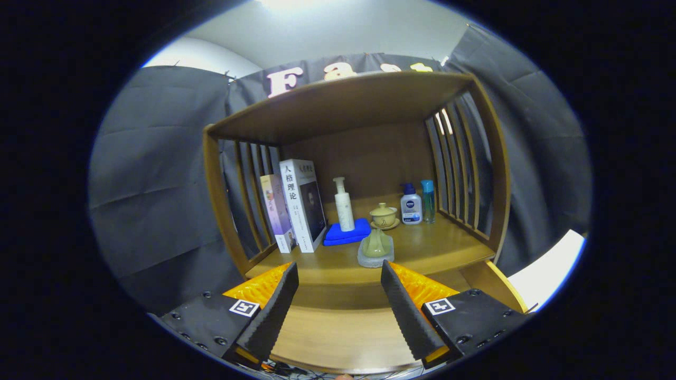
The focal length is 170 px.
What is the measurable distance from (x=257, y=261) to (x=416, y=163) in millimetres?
585

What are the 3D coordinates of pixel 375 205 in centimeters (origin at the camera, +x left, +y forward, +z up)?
(-11.4, 58.1, -3.1)

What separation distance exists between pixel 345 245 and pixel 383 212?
0.148m

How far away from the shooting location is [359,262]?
0.326 metres

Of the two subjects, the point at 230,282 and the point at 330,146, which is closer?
the point at 330,146

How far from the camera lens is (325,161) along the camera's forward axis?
58.5cm

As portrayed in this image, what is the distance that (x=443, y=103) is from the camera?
1.042 feet

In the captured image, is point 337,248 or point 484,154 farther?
point 484,154

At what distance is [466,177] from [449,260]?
224mm

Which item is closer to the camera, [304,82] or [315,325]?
[315,325]

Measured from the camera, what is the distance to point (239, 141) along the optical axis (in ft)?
1.260

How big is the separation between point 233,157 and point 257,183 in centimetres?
58.8

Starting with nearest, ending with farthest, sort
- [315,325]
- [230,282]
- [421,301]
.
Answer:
1. [421,301]
2. [315,325]
3. [230,282]

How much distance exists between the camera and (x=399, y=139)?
0.534m

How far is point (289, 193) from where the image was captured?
398 millimetres

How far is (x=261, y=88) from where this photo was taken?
95.5 cm

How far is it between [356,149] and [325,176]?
0.152 meters

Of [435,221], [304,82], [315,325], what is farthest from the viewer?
[304,82]

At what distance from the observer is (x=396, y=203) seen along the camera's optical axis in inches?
22.41

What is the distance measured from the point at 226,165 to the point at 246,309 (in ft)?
3.247

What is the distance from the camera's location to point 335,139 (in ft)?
1.864

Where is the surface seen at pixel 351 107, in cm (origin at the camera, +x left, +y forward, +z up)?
(-2.2, 34.3, 23.1)

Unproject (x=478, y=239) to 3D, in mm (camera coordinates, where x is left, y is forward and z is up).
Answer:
(-304, 287, -109)
